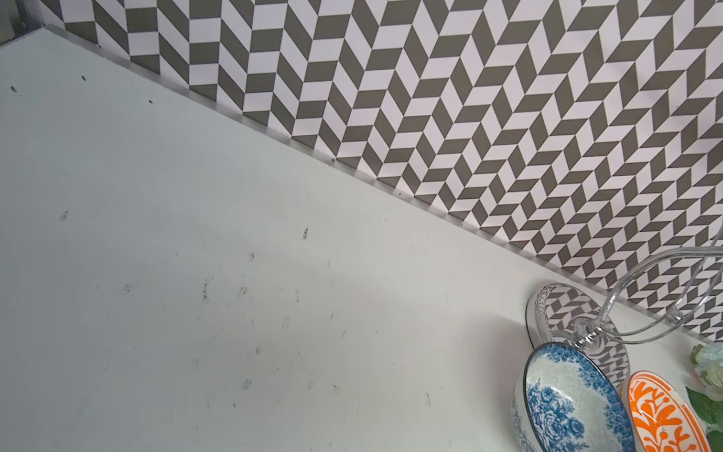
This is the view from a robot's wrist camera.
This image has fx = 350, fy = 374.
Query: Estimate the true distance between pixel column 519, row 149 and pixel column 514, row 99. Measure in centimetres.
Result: Roughly 5.5 cm.
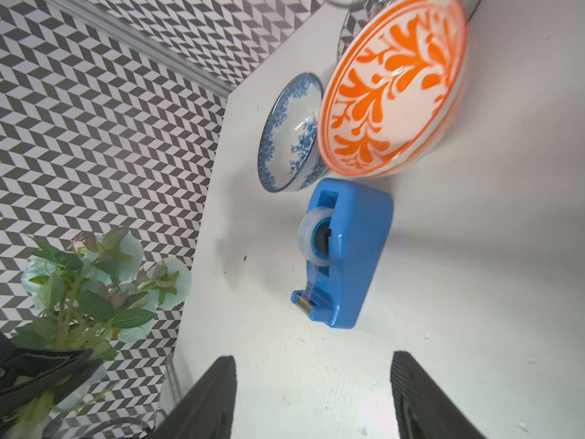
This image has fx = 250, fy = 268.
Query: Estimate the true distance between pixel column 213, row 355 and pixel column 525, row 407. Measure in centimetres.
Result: Roughly 39.3 cm.
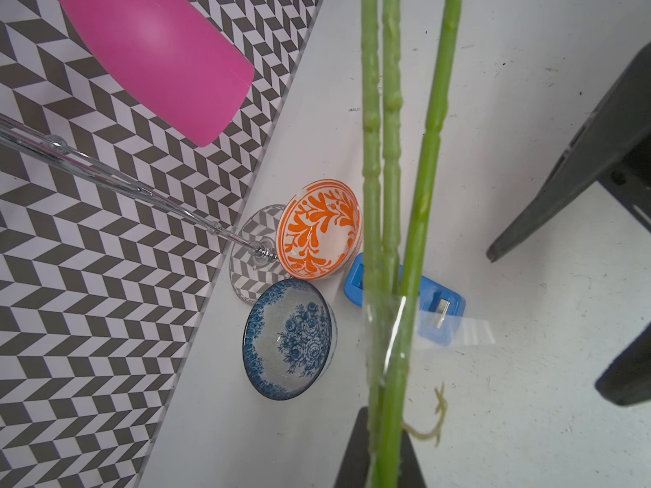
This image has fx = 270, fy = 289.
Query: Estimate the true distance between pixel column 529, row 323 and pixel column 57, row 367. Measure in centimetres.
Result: Roughly 54.6 cm.
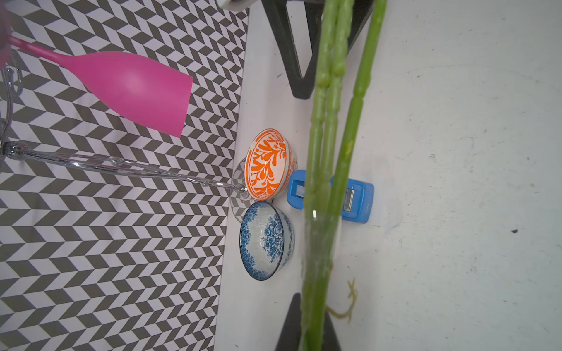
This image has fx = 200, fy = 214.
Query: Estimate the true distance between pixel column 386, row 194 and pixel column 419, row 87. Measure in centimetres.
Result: Roughly 12.4 cm.
